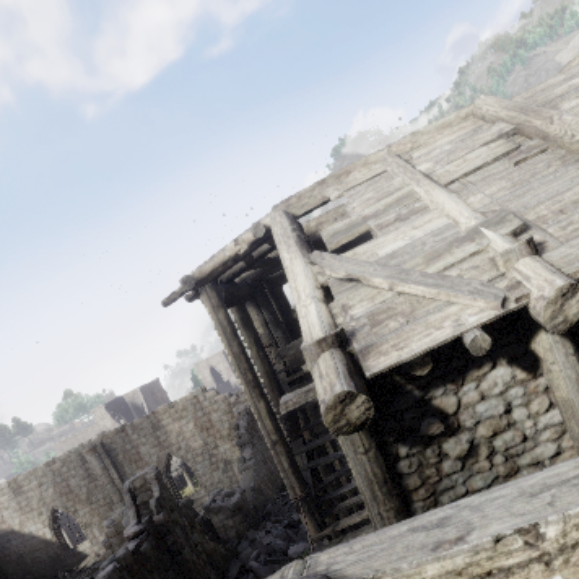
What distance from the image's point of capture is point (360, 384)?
5.51 meters

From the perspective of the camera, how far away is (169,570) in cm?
1517

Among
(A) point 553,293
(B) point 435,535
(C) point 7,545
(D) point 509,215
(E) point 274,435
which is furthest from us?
(C) point 7,545

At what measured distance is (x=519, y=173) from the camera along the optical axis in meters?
7.91

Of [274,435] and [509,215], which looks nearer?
[509,215]

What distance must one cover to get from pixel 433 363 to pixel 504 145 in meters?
4.68

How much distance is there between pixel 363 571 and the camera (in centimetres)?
232

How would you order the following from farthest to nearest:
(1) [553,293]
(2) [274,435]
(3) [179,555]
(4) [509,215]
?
(3) [179,555]
(2) [274,435]
(4) [509,215]
(1) [553,293]

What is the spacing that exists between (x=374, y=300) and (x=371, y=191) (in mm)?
3605

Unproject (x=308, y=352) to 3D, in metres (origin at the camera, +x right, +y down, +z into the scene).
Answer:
(0.23, 0.77, 6.18)

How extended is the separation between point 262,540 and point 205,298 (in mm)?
12661

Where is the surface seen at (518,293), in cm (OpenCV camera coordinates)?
(249, 6, 552)

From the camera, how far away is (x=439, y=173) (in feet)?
29.9

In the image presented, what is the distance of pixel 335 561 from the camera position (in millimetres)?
2539

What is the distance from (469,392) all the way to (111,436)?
98.9 feet

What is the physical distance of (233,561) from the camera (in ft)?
60.8

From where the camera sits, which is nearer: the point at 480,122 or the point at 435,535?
the point at 435,535

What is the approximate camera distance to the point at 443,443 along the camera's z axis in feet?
19.8

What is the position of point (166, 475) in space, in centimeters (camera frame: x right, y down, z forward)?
(-761, 1165, 3177)

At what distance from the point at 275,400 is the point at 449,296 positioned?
8314 mm

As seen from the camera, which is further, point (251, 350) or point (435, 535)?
point (251, 350)

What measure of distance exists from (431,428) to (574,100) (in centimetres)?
681

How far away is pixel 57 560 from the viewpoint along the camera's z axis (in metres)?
32.6
